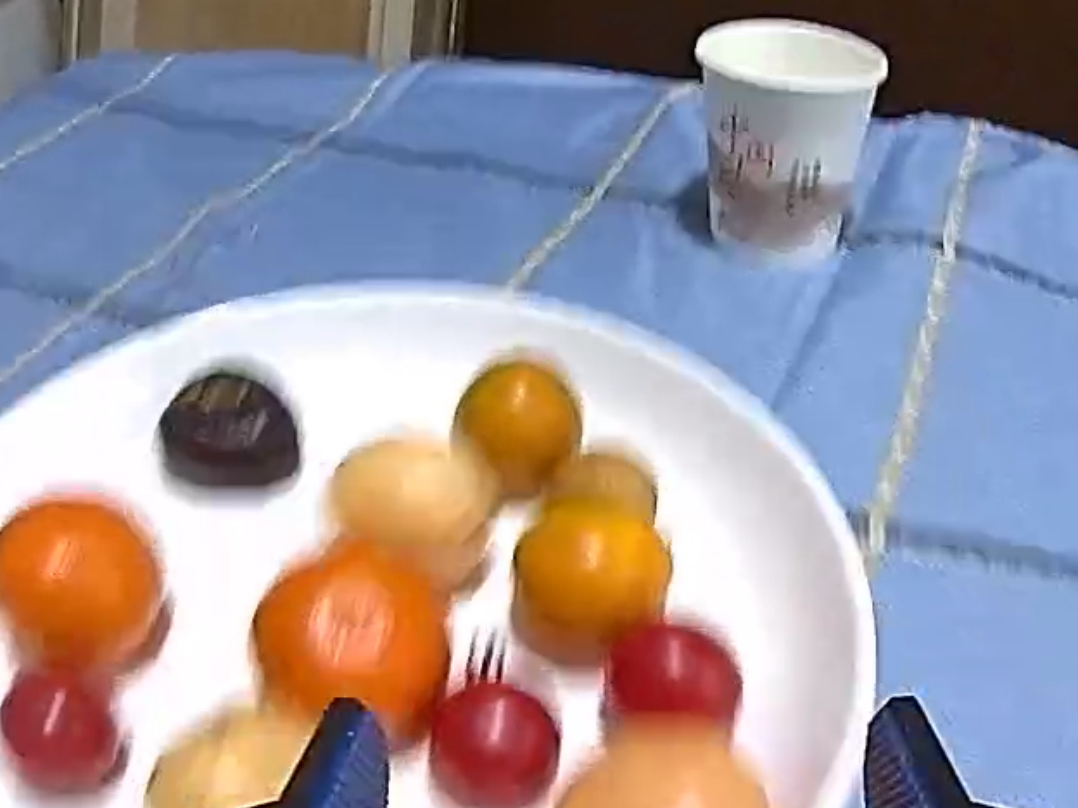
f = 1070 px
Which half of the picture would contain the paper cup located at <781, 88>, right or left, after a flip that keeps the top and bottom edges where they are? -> Left.
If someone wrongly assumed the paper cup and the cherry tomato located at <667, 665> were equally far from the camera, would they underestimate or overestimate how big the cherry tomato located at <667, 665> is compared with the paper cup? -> Overestimate.
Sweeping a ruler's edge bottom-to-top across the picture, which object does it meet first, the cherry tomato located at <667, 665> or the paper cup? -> The cherry tomato.
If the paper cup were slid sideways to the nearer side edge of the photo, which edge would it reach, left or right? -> Right.
